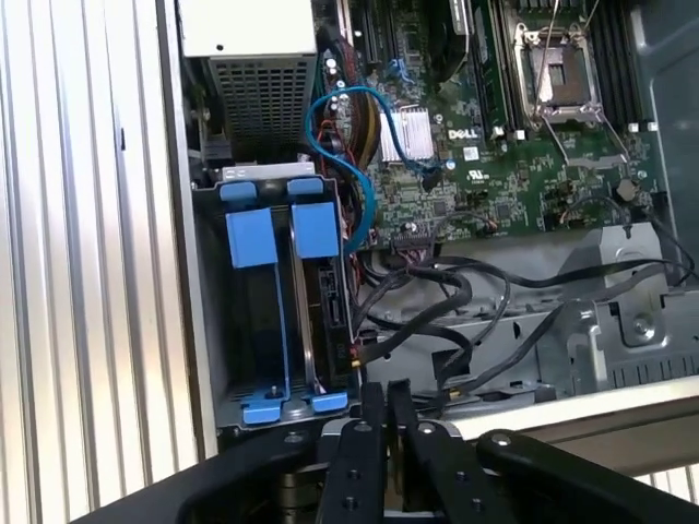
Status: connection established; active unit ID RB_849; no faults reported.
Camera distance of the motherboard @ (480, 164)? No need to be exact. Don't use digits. three hundred seventy-five millimetres
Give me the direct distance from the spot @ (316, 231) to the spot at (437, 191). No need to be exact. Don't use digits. one hundred eighty-eight millimetres
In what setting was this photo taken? Inside an open computer case
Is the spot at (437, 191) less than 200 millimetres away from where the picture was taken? no
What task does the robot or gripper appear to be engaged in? Computer disassembly or servicing
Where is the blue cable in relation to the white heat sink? The blue cable loops to the left of the white heat sink and passes over it.
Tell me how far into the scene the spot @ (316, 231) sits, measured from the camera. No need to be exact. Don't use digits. two hundred eight millimetres
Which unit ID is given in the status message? RB_849
